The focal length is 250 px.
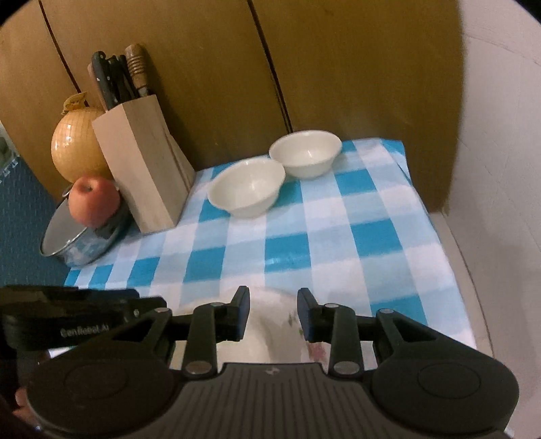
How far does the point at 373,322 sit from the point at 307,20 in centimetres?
41.4

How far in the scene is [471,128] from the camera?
1.159ft

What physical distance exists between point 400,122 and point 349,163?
152 millimetres

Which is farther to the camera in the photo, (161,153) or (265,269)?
(161,153)

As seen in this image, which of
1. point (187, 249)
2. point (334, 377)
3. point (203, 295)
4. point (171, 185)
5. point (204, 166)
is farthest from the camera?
point (204, 166)

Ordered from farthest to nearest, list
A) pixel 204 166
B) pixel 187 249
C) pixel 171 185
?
pixel 204 166 > pixel 171 185 > pixel 187 249

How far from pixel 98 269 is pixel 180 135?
0.30 metres

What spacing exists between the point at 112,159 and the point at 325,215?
1.082ft

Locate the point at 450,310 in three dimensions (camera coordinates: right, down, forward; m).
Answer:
(0.181, 0.077, 0.201)

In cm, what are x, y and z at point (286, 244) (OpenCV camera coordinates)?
(1.8, 1.2, 31.3)

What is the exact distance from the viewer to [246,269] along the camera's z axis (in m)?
0.30

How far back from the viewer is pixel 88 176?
0.972 feet

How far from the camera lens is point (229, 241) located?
34.2 cm

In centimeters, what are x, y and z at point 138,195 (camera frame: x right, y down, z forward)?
(-21.2, -6.3, 35.6)

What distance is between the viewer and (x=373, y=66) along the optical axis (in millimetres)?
331

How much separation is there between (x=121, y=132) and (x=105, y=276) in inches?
9.52

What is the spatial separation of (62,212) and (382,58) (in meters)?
0.70

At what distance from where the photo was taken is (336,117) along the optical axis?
0.41 m

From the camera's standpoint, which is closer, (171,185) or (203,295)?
(203,295)

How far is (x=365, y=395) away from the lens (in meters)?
0.04

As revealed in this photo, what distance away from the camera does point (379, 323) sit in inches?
3.15

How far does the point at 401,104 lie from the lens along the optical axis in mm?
376

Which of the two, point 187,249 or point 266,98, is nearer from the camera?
point 187,249
